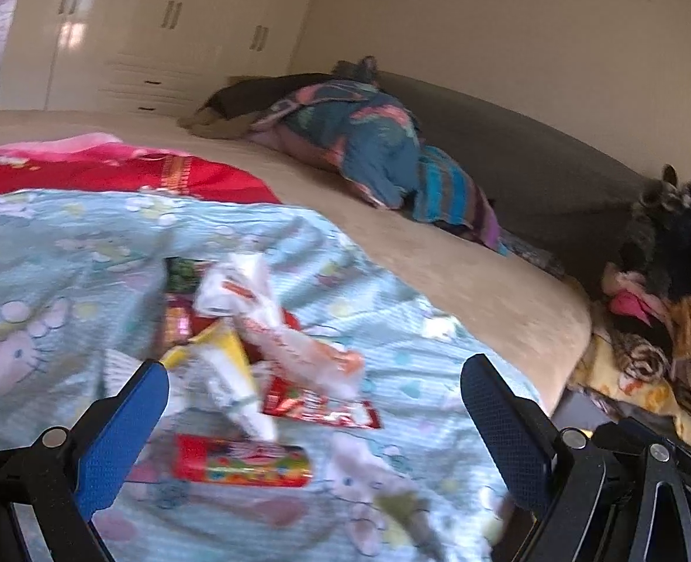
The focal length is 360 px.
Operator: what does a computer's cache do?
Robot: it keeps recently or often used data close by so the computer can get to it faster.
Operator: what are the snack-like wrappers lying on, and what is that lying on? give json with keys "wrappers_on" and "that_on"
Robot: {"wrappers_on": "light blue patterned blanket", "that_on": "tan mattress"}
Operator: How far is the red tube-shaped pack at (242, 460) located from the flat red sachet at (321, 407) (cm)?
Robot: ~7.6 centimeters
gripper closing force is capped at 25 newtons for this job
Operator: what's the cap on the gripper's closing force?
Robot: the closing force is capped at 25 newtons.
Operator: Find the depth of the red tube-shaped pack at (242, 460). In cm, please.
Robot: ~20.0 centimeters
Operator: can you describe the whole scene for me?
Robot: a gripper with blue-padded jaws is over a bed, facing a small pile of colorful packets and wrappers on a light blue cartoon-print sheet. behind them there's some red fabric and a heap of clothes or blankets against a dark grey headboard. white cupboards stand in the background, and more fabric is piled at the right.
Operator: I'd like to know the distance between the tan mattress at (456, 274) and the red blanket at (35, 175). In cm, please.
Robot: ~92.9 centimeters
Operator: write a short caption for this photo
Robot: a gripper reaches toward a little pile of bright wrappers on a bed.
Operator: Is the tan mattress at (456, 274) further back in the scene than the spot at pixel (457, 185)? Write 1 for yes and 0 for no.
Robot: 0
